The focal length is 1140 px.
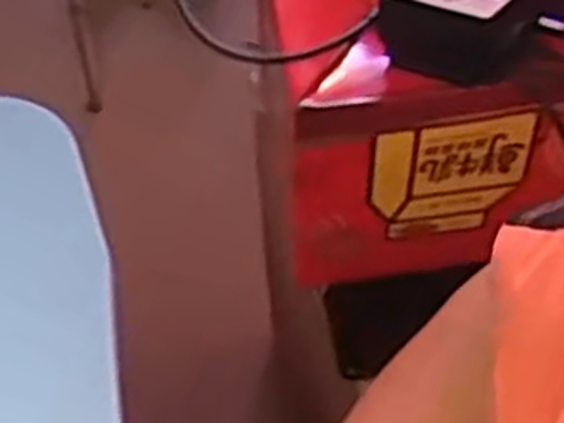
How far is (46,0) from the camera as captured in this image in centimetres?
186.0

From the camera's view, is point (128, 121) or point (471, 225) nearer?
point (471, 225)

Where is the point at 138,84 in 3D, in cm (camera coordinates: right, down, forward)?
(-18.4, -16.4, 148.0)

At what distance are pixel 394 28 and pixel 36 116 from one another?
216 mm

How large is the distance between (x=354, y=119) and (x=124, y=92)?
866 millimetres

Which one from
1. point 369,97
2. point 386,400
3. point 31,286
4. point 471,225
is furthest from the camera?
point 471,225

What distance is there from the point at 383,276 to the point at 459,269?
0.06 m

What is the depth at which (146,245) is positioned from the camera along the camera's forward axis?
142.1cm

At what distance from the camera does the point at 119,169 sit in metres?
1.44

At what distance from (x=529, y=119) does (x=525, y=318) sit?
0.34 meters

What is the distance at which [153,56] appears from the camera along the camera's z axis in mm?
1490

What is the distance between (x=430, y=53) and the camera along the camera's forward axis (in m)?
0.69

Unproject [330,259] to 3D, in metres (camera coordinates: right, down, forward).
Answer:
(0.033, 0.033, 0.783)

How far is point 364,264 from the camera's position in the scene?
0.80 meters

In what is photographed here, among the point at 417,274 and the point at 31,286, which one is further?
the point at 417,274

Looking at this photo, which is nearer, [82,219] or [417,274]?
[82,219]

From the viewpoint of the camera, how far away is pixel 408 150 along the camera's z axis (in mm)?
693

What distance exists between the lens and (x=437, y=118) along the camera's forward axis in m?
0.67

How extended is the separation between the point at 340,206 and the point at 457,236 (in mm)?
96

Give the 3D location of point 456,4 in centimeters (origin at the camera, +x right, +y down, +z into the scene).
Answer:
(10.0, -11.9, 64.3)

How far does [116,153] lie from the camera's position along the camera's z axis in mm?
1448

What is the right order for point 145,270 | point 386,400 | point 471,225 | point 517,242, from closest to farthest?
point 517,242 < point 386,400 < point 471,225 < point 145,270
